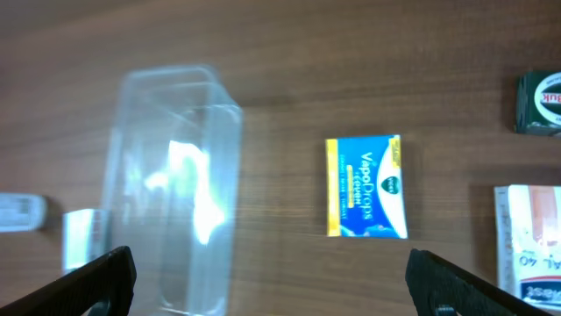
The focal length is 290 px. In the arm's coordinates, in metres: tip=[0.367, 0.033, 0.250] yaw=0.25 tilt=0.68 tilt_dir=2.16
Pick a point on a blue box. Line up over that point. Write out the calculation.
Blue box: at (365, 189)
Where the gripper would land: (333, 230)
Offset right in the picture ~ 0.035 m
Offset up in the picture ~ 0.045 m
Picture right, in the arm's axes = (cos(yaw), sin(yaw)) = (cos(0.25), sin(0.25)) = (0.969, 0.247)
Picture up, in the arm's axes = (-sin(yaw), cos(yaw)) = (-0.247, 0.969)
Move = offset right * picture right + offset up * picture up = 0.035 * (0.969, 0.247) + 0.045 * (-0.247, 0.969) = (0.023, 0.052) m
Goal = tip + move = (0.367, 0.033) + (0.023, 0.052) = (0.390, 0.085) m
Length of the move = sqrt(0.023**2 + 0.052**2) = 0.057 m
Lined up before the move (within 0.02 m)? 0.057 >= 0.02, so no
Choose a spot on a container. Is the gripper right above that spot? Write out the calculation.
Container: at (170, 190)
Where the gripper would land: (333, 230)
Offset right in the picture ~ -0.238 m
Offset up in the picture ~ 0.050 m
Picture right, in the arm's axes = (cos(yaw), sin(yaw)) = (cos(0.25), sin(0.25)) = (0.969, 0.247)
Picture up, in the arm's axes = (-sin(yaw), cos(yaw)) = (-0.247, 0.969)
Move = offset right * picture right + offset up * picture up = -0.238 * (0.969, 0.247) + 0.050 * (-0.247, 0.969) = (-0.243, -0.010) m
Goal = tip + move = (0.367, 0.033) + (-0.243, -0.010) = (0.124, 0.023) m
Length of the move = sqrt((-0.243)**2 + (-0.010)**2) = 0.243 m
Lined up (within 0.02 m)? 0.243 >= 0.02, so no
